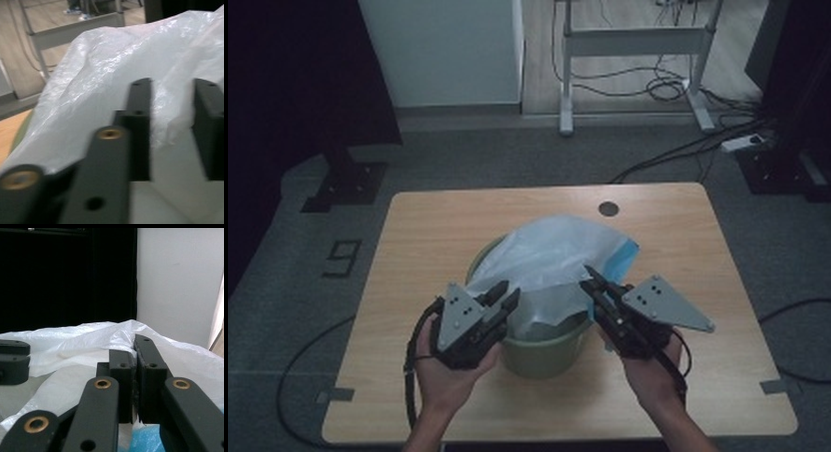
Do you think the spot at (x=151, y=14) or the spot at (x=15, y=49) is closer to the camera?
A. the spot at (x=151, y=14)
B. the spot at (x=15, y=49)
A
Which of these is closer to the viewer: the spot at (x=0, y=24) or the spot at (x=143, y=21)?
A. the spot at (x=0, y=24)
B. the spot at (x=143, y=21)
B
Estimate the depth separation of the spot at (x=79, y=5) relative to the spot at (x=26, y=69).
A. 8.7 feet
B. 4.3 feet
B
